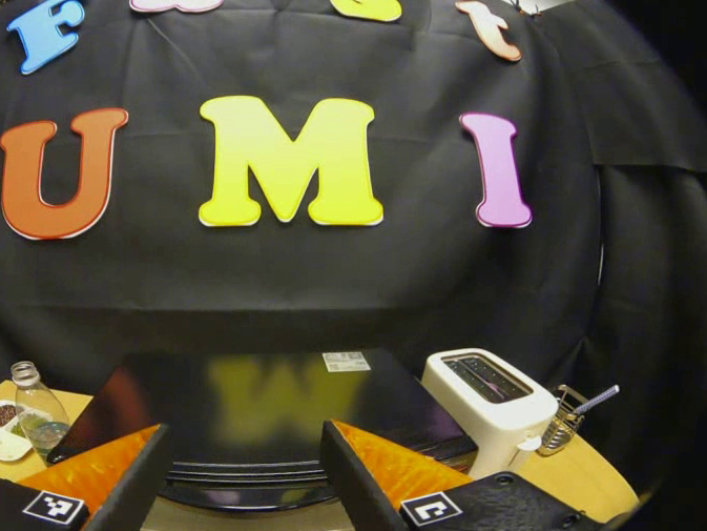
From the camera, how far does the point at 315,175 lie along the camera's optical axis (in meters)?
0.60

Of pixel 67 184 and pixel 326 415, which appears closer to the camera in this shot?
pixel 326 415

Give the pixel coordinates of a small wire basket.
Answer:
(567, 420)

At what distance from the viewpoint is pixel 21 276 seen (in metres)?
0.40

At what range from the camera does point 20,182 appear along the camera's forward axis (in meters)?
0.39

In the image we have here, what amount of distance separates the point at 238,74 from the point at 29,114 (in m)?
0.46

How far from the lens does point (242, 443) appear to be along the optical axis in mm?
187

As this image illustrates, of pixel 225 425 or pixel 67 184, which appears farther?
pixel 67 184

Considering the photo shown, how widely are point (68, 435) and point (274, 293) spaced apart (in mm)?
443

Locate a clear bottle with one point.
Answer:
(35, 409)

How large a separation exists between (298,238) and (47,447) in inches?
20.53

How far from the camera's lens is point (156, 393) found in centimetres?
22.8

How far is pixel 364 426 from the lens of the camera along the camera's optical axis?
0.737ft

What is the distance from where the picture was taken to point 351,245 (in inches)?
23.89

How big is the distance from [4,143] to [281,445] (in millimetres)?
791

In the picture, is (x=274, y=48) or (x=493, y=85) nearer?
(x=274, y=48)

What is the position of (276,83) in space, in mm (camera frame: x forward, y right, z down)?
(569, -122, -414)

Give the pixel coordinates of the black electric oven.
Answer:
[257,399]

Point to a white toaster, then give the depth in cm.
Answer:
(486, 404), 31.4 cm

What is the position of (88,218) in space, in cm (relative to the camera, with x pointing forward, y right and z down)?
(45.9, -46.3, -10.8)

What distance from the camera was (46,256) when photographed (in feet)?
1.40
